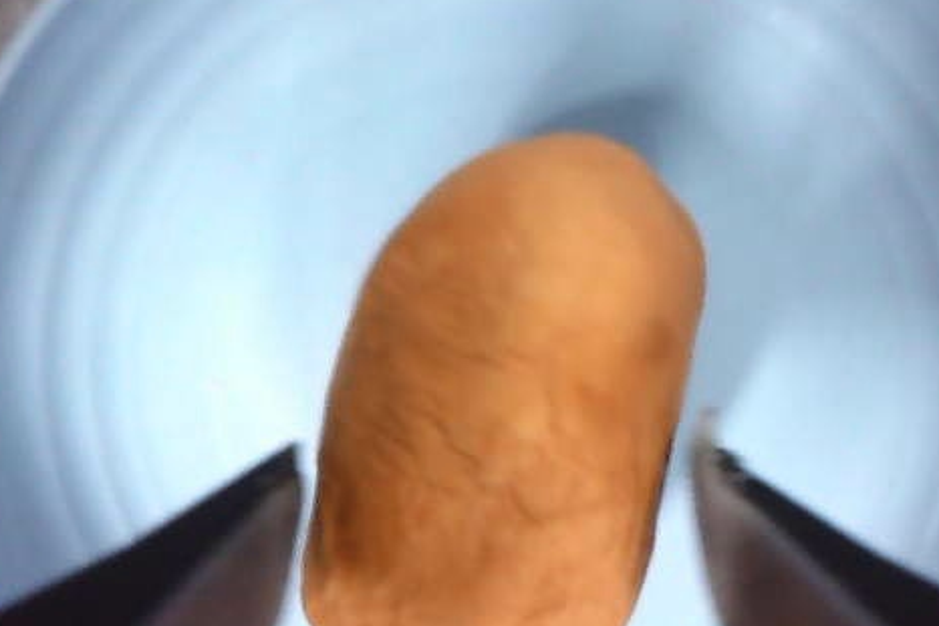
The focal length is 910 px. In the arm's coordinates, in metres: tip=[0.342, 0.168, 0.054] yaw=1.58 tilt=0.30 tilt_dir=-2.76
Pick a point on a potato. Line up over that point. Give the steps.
Potato: pixel (506, 437)
Where the gripper would land: (500, 466)
Gap right in the image ≈ 0.002 m
Gap up in the image ≈ 0.008 m
Image right, in the arm's axes = (cos(yaw), sin(yaw)) = (cos(1.58), sin(1.58)) = (-0.009, 1.000)
Image up, in the arm's axes = (-sin(yaw), cos(yaw)) = (-1.000, -0.009)
Move = gap right × image right + gap up × image up = 0.002 × (-0.009, 1.000) + 0.008 × (-1.000, -0.009) = (-0.008, 0.002) m
Target = tip + move = (0.342, 0.168) + (-0.008, 0.002) = (0.334, 0.170) m
Distance to move = √((-0.008)² + 0.002²) = 0.008 m
Lined up before the move (within 0.02 m)? 0.008 < 0.02, so yes
